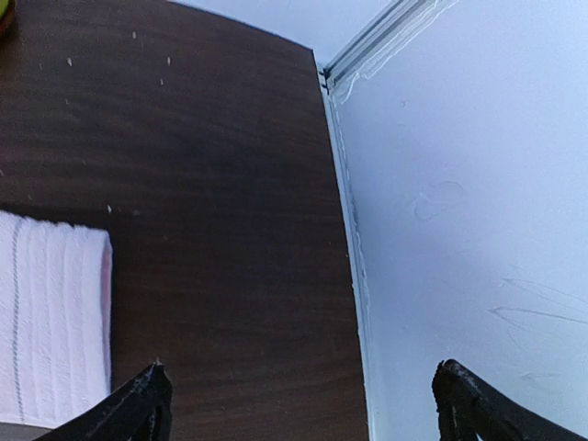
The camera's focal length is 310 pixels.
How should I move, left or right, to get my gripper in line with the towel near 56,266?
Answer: left
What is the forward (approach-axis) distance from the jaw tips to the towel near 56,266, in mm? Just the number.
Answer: 75
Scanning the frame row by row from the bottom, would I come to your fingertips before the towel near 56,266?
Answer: yes
